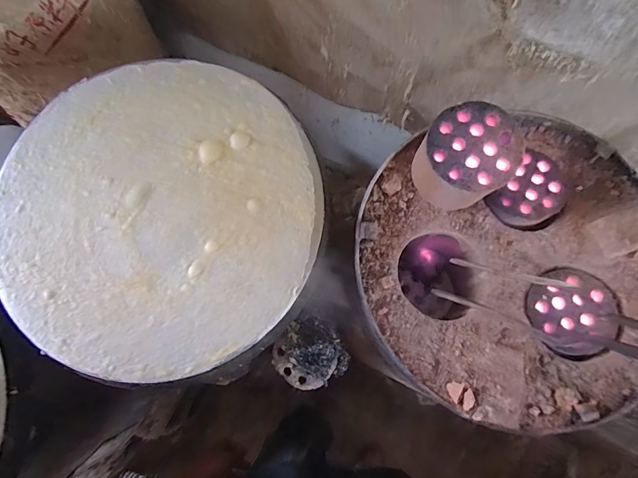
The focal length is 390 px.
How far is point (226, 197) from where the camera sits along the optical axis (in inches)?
17.98

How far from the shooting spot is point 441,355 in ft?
1.493

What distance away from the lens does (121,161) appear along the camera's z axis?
46.0cm

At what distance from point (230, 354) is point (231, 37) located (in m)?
0.765

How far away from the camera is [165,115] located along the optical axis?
48.1 centimetres

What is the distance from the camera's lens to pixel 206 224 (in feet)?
1.471

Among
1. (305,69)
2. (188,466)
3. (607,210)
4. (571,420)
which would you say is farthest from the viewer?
(188,466)

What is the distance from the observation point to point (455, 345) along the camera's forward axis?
0.460 m

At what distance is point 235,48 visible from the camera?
93.1 cm

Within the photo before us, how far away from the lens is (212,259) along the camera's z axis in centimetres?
44.2

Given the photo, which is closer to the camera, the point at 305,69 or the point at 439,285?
the point at 439,285

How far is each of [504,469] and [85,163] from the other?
4.267 feet

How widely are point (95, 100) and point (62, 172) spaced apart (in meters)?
0.099

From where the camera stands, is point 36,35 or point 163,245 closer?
point 163,245

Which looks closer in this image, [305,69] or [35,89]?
[35,89]

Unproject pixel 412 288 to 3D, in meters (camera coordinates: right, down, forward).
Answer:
(0.133, 0.071, 0.569)

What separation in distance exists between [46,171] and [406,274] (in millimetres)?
484

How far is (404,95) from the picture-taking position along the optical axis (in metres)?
0.775

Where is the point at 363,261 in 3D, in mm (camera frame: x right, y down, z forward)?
(53, 27, 476)

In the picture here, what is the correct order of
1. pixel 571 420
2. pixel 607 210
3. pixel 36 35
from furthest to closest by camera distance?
pixel 36 35 → pixel 607 210 → pixel 571 420

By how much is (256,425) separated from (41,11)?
111.6 cm

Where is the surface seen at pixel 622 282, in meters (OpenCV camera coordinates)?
(0.362, 0.052, 0.484)

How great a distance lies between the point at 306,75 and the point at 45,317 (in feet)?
2.273
